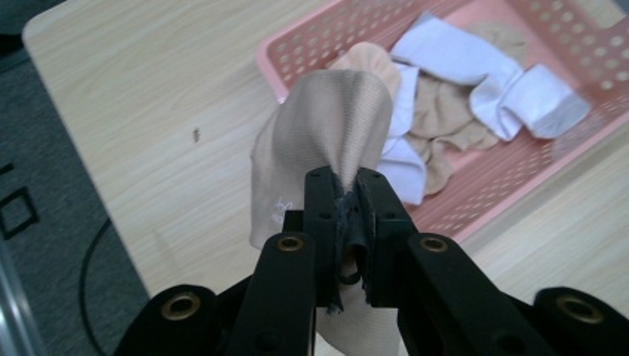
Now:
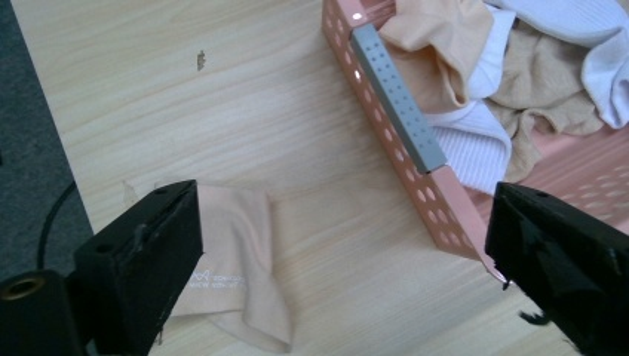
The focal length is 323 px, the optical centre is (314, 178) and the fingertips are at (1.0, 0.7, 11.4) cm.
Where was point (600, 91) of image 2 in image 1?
[488, 116]
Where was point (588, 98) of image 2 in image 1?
[480, 123]
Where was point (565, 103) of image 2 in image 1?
[466, 128]
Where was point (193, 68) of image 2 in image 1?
[191, 142]
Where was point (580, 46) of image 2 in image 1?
[470, 85]
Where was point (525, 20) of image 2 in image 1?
[427, 71]
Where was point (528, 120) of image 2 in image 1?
[438, 146]
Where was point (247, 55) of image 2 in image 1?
[229, 126]
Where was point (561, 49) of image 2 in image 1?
[457, 89]
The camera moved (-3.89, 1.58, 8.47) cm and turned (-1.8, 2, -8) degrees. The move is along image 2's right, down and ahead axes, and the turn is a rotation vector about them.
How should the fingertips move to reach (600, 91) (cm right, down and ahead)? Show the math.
Match in image 1: (488, 116)
Lens distortion: small
Without the rotation = (488, 116) rotated by (1.8, -2, 8) degrees = (482, 130)
Disparity in x = 482 - 600 = -118 px
Pixels from centre = 482 - 314 = 168 px
Depth = (focal length * move right - pixels from centre * move ahead) / disparity = (323 * (-3.89) - 168 * 8.47) / (-118) = (-1256.47 - 1422.96) / (-118) = -2679.43 / (-118) = 22.7 cm
Right of the camera ~ 20.3 cm
Down from the camera ~ -6.2 cm
Offset = (right, down, depth) - fingertips = (20.3, -6.2, 22.7) - (1.0, 0.7, 11.4) = (19.3, -6.9, 11.3) cm
Between the fingers? no
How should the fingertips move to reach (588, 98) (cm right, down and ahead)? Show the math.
Match in image 1: (480, 123)
Lens distortion: small
Without the rotation = (480, 123) rotated by (1.8, -2, 8) degrees = (473, 136)
Disparity in x = 473 - 588 = -115 px
Pixels from centre = 473 - 314 = 159 px
Depth = (focal length * move right - pixels from centre * move ahead) / disparity = (323 * (-3.89) - 159 * 8.47) / (-115) = (-1256.47 - 1346.73) / (-115) = -2603.2 / (-115) = 22.6 cm
Right of the camera ~ 19.4 cm
Down from the camera ~ -5.7 cm
Offset = (right, down, depth) - fingertips = (19.4, -5.7, 22.6) - (1.0, 0.7, 11.4) = (18.4, -6.4, 11.2) cm
Between the fingers? no
